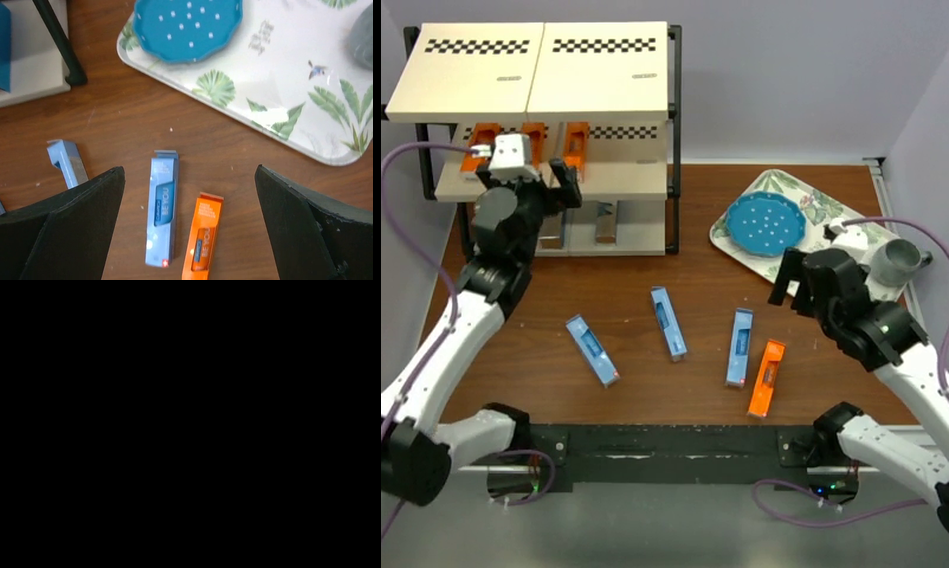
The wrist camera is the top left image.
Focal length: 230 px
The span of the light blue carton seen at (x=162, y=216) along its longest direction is 17 cm.
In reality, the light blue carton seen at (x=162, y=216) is 4 cm wide.
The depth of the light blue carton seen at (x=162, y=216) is 35 cm.
